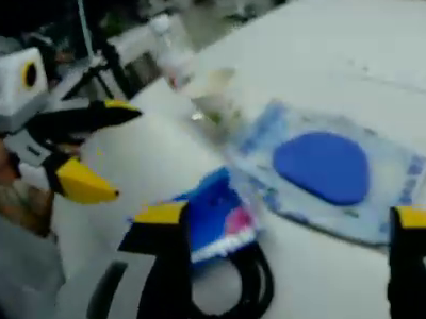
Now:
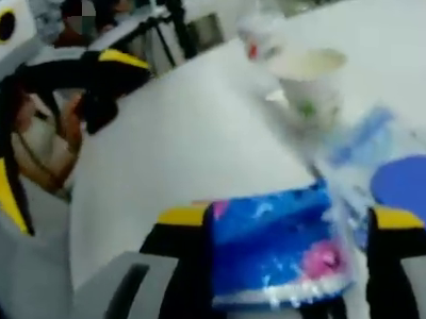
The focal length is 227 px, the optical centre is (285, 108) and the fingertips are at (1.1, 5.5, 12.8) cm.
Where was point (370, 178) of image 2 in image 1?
[271, 158]
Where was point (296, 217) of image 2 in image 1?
[210, 193]
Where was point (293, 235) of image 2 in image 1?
[215, 207]
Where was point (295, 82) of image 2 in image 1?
[199, 99]
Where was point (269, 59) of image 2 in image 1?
[185, 85]
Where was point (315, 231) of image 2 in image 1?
[231, 201]
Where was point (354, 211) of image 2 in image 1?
[262, 183]
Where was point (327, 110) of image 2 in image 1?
[230, 115]
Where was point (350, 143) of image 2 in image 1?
[252, 135]
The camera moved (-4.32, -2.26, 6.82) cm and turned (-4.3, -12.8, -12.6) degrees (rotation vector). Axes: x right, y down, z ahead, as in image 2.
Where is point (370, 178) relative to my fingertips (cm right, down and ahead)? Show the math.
Match in image 1: (271, 158)
Lens distortion: too large to triangulate
Depth by eye ≈ 18.3 cm
Right of the camera ≈ 7.5 cm
Down from the camera ≈ 6.1 cm
From the fingertips = (right, down, depth) - fingertips = (7.5, 6.1, 18.3) - (1.1, 5.5, 12.8) = (6.4, 0.6, 5.5) cm
Would closing now pinch that exact spot? no
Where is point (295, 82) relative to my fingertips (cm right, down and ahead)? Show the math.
Match in image 1: (199, 99)
Lens distortion: too large to triangulate
Depth by eye ≈ 19.9 cm
Right of the camera = (x - centre x) · depth / focal length = (295 - 285) · 19.9 / 227 = 0.9 cm
Down from the camera = (y - centre y) · depth / focal length = (82 - 108) · 19.9 / 227 = -2.3 cm
From the fingertips = (right, down, depth) - fingertips = (0.9, -2.3, 19.9) - (1.1, 5.5, 12.8) = (-0.2, -7.8, 7.1) cm
Would closing now pinch that exact spot? no
